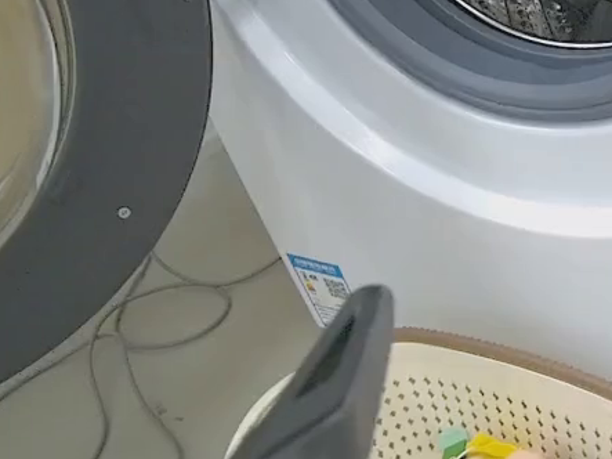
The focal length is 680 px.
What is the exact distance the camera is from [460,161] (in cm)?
49.4

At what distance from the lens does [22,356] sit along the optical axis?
523 mm

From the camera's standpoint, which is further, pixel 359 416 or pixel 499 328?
pixel 499 328

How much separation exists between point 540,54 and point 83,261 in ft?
1.098

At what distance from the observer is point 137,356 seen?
2.983 feet

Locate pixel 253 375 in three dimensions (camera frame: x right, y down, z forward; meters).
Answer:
(-0.056, 0.163, 0.803)

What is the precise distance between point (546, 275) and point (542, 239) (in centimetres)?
3.7

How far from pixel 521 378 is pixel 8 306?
345mm

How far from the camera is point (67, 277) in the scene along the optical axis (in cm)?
51.5

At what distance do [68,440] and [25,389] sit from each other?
13.2 centimetres

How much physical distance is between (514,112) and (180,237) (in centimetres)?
73.4

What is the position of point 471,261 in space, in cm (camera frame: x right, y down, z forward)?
(12.8, 2.5, 53.3)

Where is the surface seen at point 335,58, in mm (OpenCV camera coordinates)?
(22, -124, 516)

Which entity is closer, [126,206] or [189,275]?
[126,206]

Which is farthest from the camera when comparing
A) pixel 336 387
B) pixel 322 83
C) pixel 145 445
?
pixel 145 445

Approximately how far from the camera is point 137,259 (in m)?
0.538

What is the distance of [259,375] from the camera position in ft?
2.621

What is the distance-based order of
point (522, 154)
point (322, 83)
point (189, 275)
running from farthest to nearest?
point (189, 275)
point (322, 83)
point (522, 154)

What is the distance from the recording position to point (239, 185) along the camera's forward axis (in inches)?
45.49

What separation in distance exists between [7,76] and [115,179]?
86 mm

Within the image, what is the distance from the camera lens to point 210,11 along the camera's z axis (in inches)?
21.56

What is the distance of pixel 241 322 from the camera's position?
0.887 m

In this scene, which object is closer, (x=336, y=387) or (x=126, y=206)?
(x=336, y=387)
